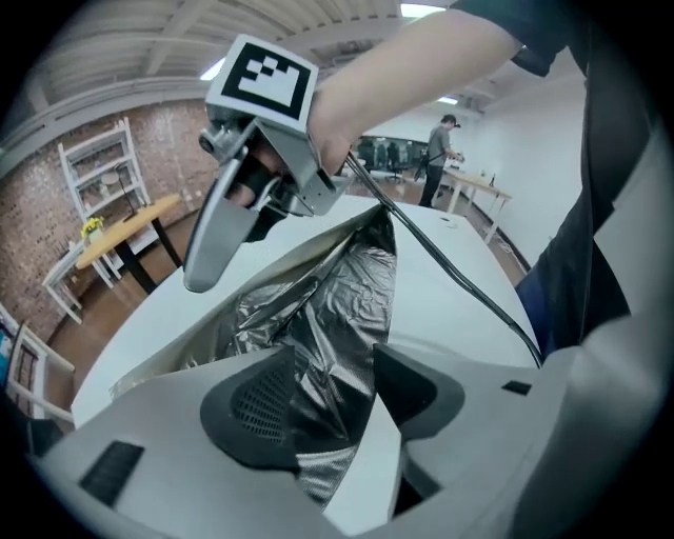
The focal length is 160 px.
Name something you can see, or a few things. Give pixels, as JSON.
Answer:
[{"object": "film", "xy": [338, 304]}]

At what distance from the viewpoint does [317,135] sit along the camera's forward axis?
11.6 centimetres

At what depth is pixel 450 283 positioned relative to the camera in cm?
21.4

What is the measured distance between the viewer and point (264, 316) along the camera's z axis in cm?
17.0

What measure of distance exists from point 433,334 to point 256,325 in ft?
0.66

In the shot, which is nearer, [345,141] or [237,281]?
[345,141]

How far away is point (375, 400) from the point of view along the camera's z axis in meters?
0.11

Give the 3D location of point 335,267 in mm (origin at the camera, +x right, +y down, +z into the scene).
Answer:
(2, 3, 232)

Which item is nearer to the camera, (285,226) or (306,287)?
(306,287)

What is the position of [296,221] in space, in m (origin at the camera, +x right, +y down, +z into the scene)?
(-0.089, -0.105, 0.364)

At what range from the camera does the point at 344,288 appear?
0.669 ft

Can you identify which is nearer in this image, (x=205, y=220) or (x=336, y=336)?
(x=205, y=220)

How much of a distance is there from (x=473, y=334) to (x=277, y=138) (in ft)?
0.94

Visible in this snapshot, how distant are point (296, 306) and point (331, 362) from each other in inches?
2.94

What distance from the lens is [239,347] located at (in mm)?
139

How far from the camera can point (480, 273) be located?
23.0cm

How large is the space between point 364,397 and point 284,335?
3.87 inches

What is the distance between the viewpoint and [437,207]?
2.61m
